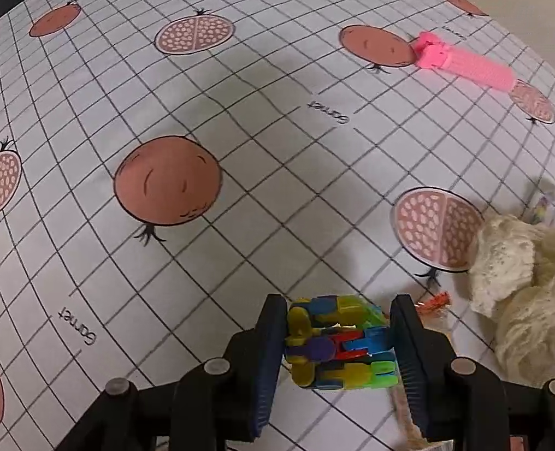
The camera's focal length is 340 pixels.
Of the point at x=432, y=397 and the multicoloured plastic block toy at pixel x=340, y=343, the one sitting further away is the multicoloured plastic block toy at pixel x=340, y=343.
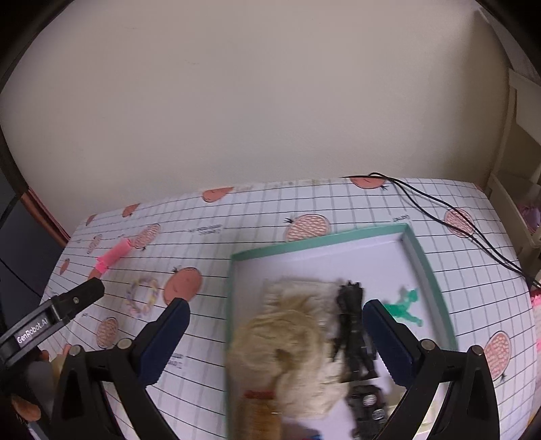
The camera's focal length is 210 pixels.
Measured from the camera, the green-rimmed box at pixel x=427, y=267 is 0.189 meters away.
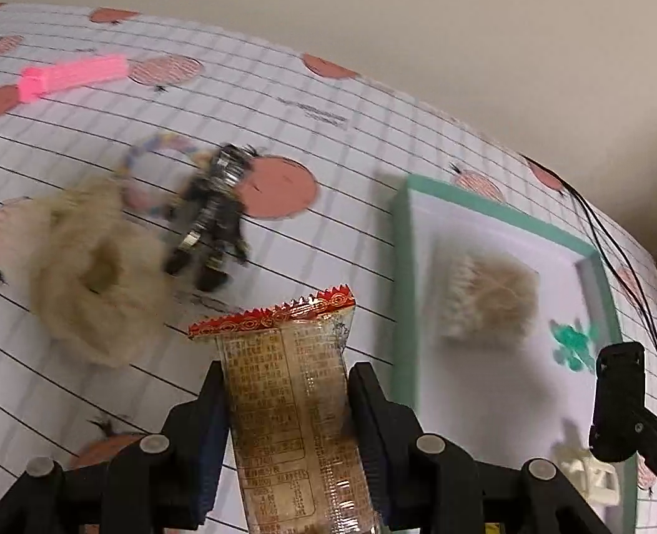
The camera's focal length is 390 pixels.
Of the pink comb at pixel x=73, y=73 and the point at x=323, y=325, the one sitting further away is the pink comb at pixel x=73, y=73.
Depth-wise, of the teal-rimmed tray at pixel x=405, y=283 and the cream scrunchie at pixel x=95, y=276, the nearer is the cream scrunchie.
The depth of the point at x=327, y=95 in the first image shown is 0.241 meters.
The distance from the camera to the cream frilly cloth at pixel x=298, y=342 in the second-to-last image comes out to 0.155 meters.
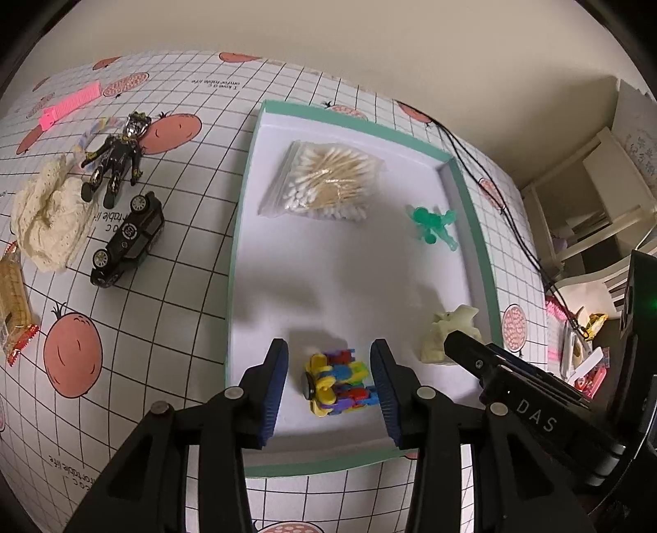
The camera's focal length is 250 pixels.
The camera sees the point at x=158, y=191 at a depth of 0.165 meters.
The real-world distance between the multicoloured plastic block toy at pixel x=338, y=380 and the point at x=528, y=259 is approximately 0.370 meters.
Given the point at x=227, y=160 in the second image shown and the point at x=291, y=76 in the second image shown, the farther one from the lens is the point at x=227, y=160 in the second image shown.
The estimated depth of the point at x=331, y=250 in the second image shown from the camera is 0.254 meters.
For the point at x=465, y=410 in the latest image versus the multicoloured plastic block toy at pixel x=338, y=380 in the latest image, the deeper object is the multicoloured plastic block toy at pixel x=338, y=380 in the latest image.
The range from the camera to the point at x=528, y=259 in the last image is 0.306 meters.
